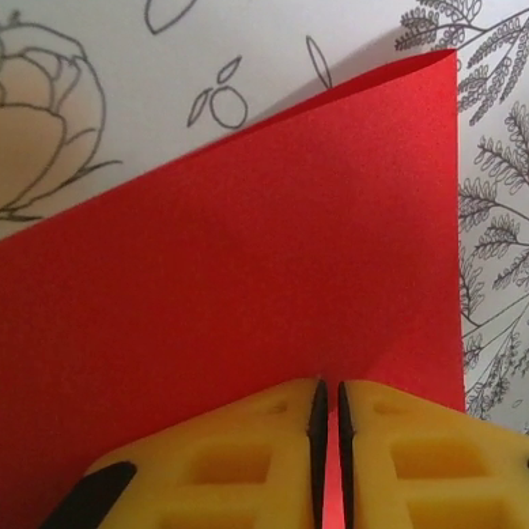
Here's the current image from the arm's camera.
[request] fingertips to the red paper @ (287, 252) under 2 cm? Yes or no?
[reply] No
